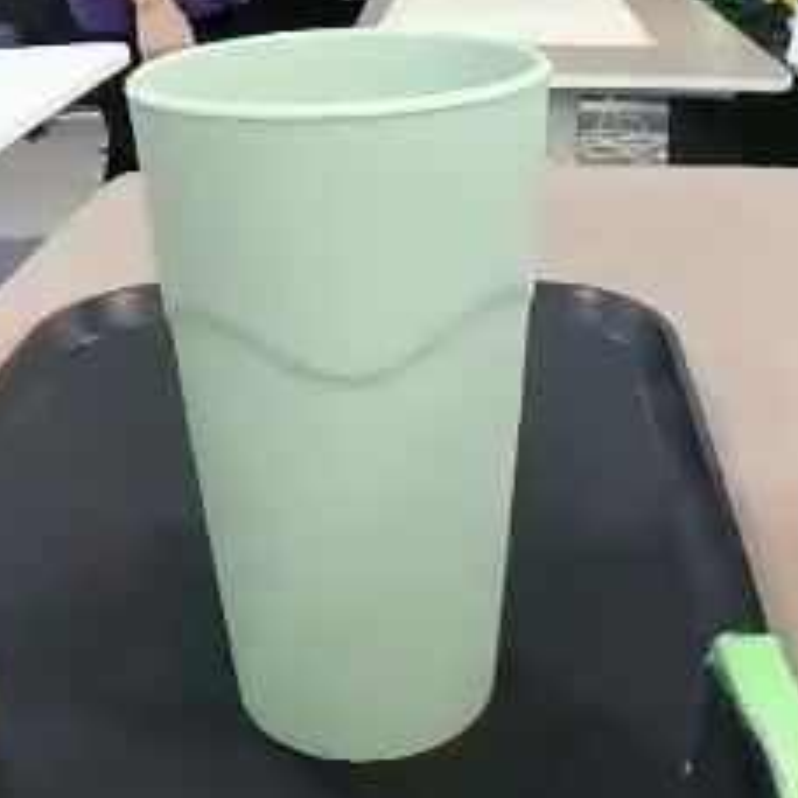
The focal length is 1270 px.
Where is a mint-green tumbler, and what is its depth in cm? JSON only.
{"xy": [337, 173], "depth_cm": 22.3}
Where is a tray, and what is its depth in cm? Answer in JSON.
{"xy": [43, 554], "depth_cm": 38.6}
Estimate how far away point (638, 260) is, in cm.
61.5
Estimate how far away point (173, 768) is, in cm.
29.4
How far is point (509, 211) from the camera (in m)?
0.24
